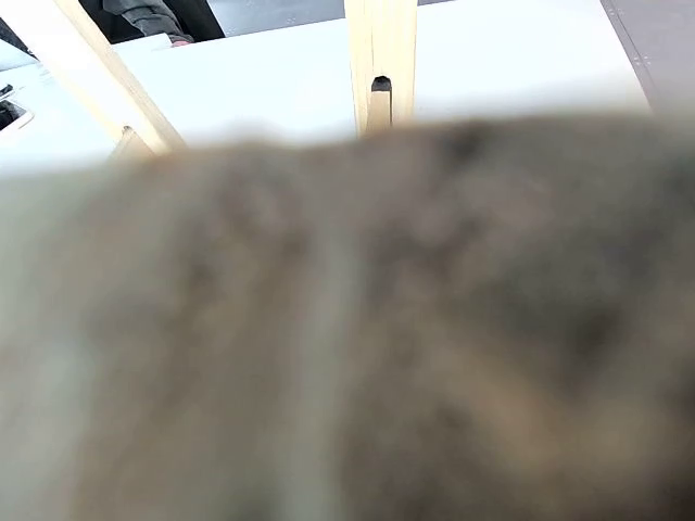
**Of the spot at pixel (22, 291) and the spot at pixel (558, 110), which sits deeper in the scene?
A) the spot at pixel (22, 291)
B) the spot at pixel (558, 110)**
B

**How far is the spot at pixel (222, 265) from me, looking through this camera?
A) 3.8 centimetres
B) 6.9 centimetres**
B

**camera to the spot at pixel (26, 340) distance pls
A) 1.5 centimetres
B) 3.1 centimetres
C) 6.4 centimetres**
C

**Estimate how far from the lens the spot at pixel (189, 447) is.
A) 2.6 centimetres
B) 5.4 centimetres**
B

